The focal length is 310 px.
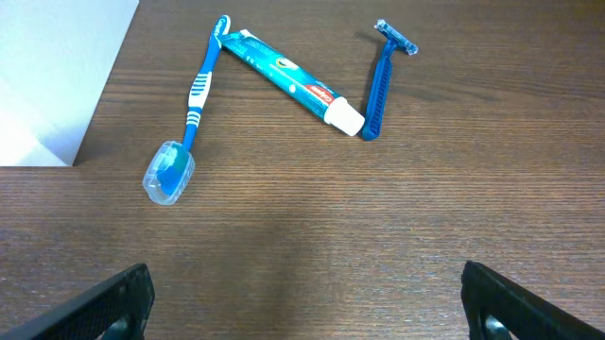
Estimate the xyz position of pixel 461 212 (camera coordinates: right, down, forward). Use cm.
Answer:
(10.7, 2.9, 20.2)

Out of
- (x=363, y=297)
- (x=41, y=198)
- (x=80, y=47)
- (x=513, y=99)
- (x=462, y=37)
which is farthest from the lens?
(x=462, y=37)

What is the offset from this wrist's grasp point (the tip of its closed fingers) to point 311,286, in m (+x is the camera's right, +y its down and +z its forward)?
(0.007, 0.033, 0.081)

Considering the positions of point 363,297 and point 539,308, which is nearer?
point 539,308

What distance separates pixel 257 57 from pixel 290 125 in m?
0.065

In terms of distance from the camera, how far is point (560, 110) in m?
0.251

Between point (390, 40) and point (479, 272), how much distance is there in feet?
0.775

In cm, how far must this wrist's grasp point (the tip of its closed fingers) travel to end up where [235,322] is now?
9.2

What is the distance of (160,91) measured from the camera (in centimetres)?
24.6

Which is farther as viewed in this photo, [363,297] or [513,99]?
[513,99]

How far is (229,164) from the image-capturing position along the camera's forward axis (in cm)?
21.4

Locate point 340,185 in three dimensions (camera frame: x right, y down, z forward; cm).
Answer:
(2.8, 1.1, 20.9)

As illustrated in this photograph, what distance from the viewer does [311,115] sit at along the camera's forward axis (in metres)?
0.238

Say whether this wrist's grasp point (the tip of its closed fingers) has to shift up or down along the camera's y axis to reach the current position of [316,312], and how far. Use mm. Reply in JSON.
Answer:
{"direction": "down", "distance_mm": 45}

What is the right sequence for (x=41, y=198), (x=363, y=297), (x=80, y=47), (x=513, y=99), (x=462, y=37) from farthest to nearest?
1. (x=462, y=37)
2. (x=513, y=99)
3. (x=80, y=47)
4. (x=41, y=198)
5. (x=363, y=297)

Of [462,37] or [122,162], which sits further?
[462,37]

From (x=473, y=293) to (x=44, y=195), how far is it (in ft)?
0.795

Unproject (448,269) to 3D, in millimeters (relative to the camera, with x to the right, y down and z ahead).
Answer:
(89, 61, 183)

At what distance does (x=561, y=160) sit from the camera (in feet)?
0.741

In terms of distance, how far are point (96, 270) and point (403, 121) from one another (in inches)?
9.01

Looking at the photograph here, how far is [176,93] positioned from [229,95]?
0.140ft

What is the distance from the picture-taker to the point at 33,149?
0.621 ft

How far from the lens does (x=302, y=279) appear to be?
0.583 ft

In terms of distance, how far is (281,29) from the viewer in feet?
0.953

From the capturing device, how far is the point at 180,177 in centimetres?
19.3

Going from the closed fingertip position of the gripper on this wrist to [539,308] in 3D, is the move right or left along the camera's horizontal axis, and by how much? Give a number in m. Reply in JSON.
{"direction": "right", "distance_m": 0.052}

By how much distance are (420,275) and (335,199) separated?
0.068 metres
